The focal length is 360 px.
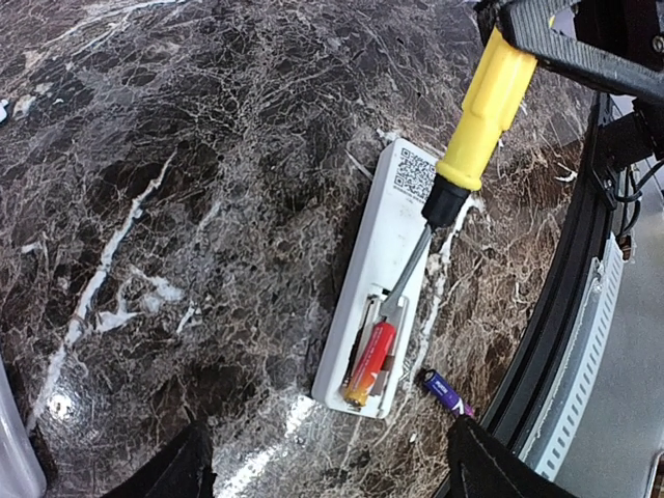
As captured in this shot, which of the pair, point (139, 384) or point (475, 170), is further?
point (139, 384)

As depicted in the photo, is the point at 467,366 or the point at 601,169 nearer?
the point at 467,366

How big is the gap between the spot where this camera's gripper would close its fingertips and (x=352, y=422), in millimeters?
85

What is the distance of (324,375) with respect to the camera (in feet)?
0.51

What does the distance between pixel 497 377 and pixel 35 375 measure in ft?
0.88

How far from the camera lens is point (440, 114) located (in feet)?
0.79

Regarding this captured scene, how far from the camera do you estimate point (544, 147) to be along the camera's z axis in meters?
0.29

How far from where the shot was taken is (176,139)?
6.54 inches

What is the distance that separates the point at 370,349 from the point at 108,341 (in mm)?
119

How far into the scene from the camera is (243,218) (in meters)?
0.17

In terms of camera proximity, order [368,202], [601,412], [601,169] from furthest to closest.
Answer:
[601,169] > [601,412] > [368,202]

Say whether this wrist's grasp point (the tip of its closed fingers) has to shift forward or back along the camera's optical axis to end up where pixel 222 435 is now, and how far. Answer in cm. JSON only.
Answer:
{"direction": "forward", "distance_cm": 5.3}

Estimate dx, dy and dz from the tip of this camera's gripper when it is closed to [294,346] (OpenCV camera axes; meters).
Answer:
(-0.016, -0.008, 0.075)

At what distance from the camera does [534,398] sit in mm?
221

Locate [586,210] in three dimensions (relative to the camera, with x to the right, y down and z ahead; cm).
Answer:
(28.0, -4.3, 30.5)

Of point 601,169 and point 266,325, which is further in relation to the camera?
point 601,169

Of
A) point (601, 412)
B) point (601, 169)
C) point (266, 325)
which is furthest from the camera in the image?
point (601, 169)

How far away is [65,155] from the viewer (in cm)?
14.2

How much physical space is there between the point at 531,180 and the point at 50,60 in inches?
14.46

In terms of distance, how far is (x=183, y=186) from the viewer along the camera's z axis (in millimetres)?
163

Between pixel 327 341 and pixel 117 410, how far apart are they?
0.346 ft

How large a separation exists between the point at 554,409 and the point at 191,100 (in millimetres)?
337

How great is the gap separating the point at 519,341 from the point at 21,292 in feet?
0.99

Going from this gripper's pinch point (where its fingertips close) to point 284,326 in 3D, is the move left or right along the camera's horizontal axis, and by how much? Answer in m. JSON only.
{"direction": "left", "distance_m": 0.021}

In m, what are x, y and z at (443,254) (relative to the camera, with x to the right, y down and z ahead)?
(0.075, 0.003, 0.213)

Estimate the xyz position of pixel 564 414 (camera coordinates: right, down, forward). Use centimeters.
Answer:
(20.5, 13.9, 23.1)

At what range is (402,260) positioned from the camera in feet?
0.57
